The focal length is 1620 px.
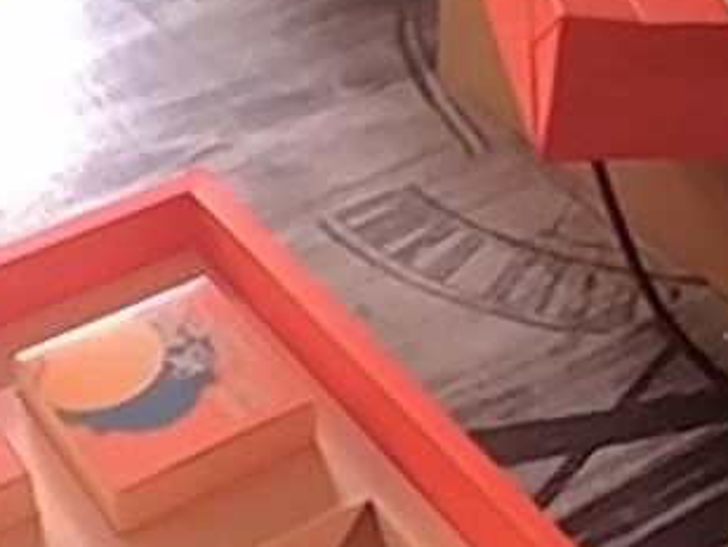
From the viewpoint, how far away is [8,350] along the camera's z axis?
65.8 cm

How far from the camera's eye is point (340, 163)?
82.0 cm

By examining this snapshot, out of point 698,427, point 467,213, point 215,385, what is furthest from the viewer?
point 467,213

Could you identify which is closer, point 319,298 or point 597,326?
point 319,298

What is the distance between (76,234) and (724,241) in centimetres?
28.7

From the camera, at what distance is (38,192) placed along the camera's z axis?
2.626 ft

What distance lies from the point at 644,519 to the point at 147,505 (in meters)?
0.198

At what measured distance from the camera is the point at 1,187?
0.802 m

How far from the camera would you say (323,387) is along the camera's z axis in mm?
644

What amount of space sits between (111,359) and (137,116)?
23.4 centimetres

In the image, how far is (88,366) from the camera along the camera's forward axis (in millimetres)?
633

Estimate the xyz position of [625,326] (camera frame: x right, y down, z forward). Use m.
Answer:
(0.117, 0.024, 0.727)

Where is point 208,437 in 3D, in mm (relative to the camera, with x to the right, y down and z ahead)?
(-57, 60, 602)

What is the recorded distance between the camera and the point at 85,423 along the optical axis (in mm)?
613

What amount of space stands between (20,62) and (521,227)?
29.3cm

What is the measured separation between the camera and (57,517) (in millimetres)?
605

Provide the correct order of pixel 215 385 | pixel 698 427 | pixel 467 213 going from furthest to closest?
pixel 467 213, pixel 698 427, pixel 215 385

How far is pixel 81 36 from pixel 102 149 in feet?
0.306

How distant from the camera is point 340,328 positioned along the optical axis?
641 millimetres

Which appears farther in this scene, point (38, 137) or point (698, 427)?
point (38, 137)

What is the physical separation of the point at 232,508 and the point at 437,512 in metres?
0.078

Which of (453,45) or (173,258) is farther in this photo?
(453,45)

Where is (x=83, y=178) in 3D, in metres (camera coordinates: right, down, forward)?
(-0.140, -0.048, 0.807)
